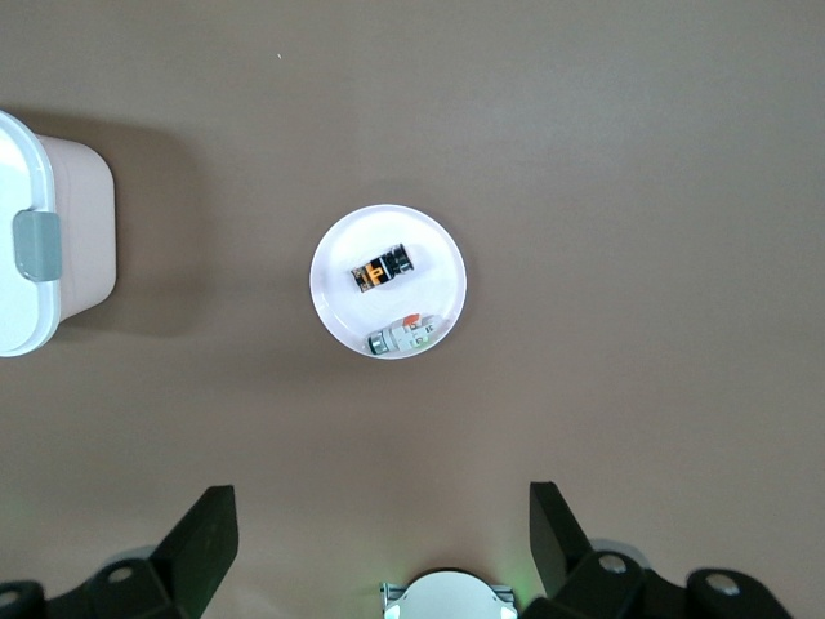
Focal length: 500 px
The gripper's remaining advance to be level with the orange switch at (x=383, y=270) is 40.6 centimeters.
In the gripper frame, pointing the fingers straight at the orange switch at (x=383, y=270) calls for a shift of 2.1 centimeters to the left and 6.0 centimeters up.
